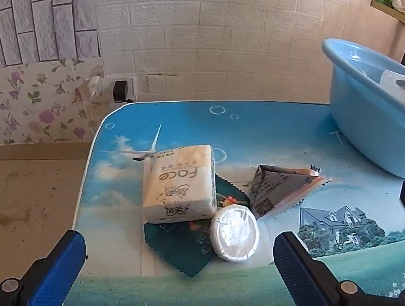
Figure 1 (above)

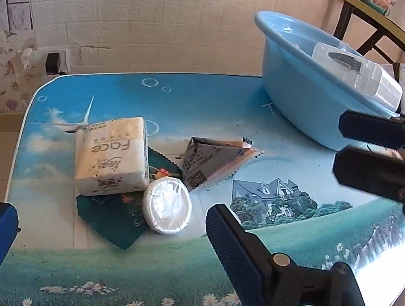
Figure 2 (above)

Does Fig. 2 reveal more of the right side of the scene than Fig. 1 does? yes
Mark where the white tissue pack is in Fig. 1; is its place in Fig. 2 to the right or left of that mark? left
